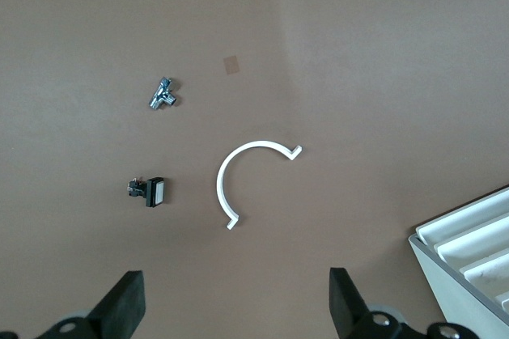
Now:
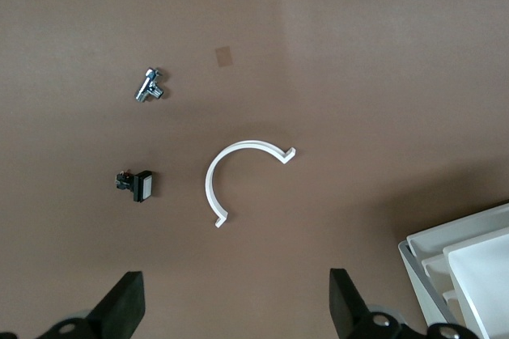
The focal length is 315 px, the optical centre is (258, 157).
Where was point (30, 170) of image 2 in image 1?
[44, 182]
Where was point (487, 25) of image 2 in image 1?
[461, 26]
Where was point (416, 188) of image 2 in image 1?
[418, 178]
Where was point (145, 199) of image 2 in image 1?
[157, 204]
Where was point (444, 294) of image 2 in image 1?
[460, 270]
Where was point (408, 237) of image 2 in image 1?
[417, 228]
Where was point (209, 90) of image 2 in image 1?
[219, 95]
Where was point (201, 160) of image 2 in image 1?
[211, 163]
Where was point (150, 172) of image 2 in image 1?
[161, 178]
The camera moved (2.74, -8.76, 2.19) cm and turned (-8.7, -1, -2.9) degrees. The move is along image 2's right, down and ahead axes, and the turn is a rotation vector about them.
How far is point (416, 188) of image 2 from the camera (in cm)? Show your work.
In image 1: (418, 178)
Lens distortion: small
Without the rotation = (418, 178) rotated by (8.7, 1, 2.9) degrees = (425, 138)
Shift in y = 138 − 188 = -50 px
Pixels from centre = 138 − 157 = -19 px
Depth = (focal length × move down − pixels from centre × move ahead) ÷ shift = (315 × (-8.76) − (-19) × 2.19) ÷ (-50) = (-2759.4 − (-41.61)) ÷ (-50) = -2717.79 ÷ (-50) = 54.4 cm
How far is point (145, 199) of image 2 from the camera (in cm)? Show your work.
In image 1: (157, 204)
Lens distortion: small
Without the rotation = (157, 204) rotated by (8.7, 1, 2.9) degrees = (163, 151)
Shift in y = 151 − 199 = -48 px
Pixels from centre = 151 − 157 = -6 px
Depth = (focal length × move down − pixels from centre × move ahead) ÷ shift = (315 × (-8.76) − (-6) × 2.19) ÷ (-48) = (-2759.4 − (-13.14)) ÷ (-48) = -2746.26 ÷ (-48) = 57.2 cm
